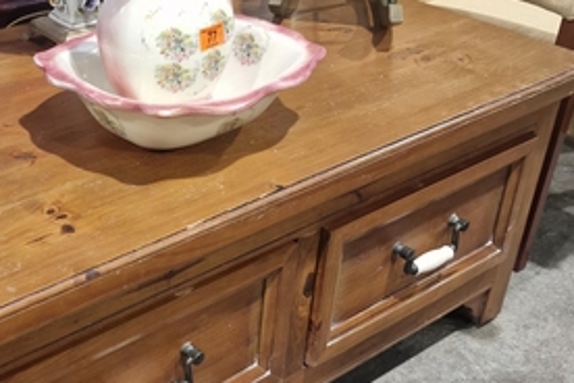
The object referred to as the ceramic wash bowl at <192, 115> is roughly 1.1 ft long.
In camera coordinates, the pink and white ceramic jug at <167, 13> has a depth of 6.0 ft.
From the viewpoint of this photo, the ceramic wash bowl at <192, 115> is 6.0 ft away.
